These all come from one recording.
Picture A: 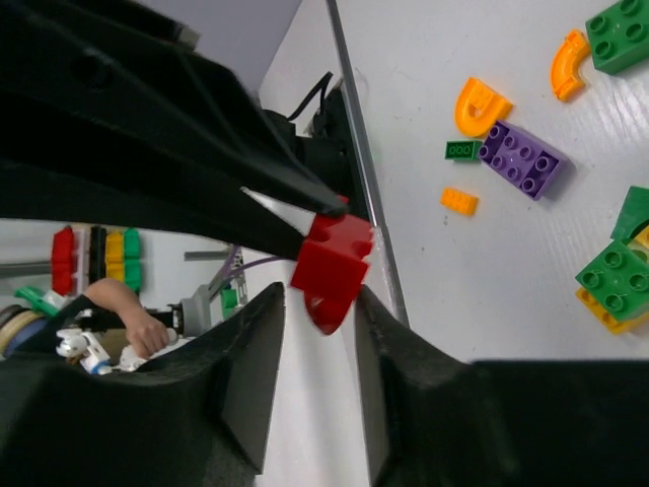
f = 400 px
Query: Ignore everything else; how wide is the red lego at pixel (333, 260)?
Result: 20 millimeters.
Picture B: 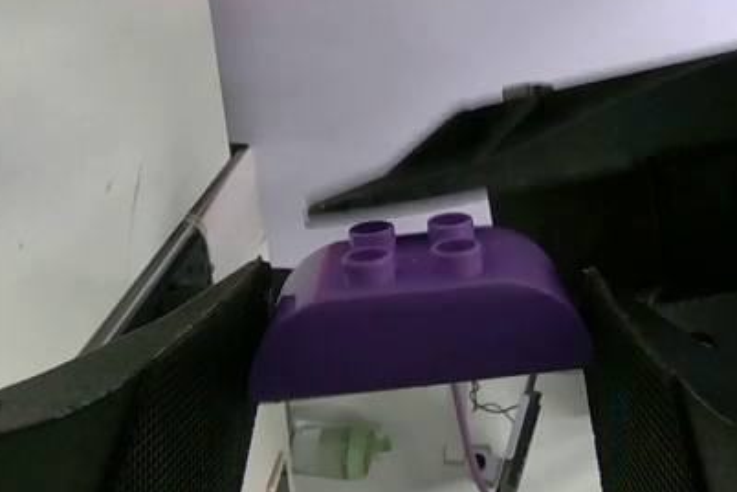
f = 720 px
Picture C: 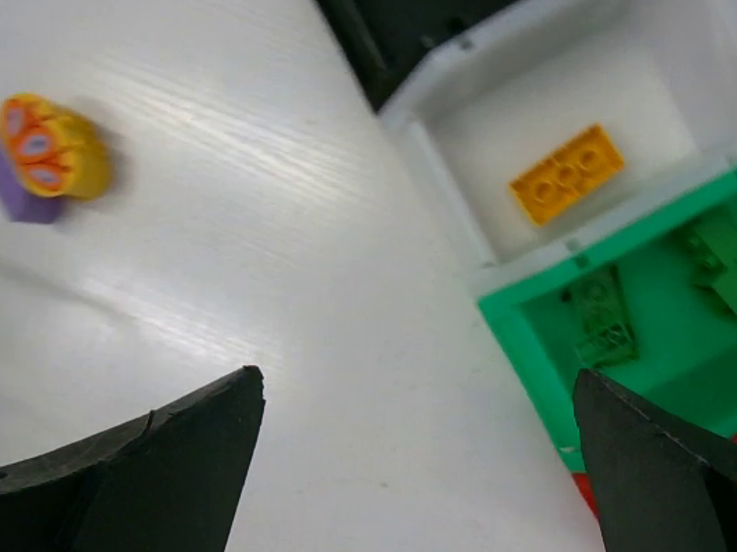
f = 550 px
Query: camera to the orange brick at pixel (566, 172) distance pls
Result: 323 millimeters.
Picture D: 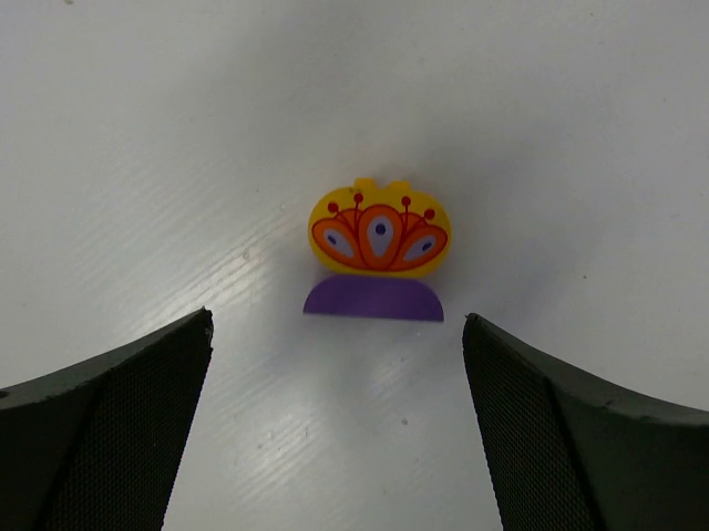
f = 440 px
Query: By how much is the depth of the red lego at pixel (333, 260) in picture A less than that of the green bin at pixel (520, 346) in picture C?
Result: 199 millimeters.
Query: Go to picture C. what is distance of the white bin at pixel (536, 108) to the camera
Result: 337 millimeters.
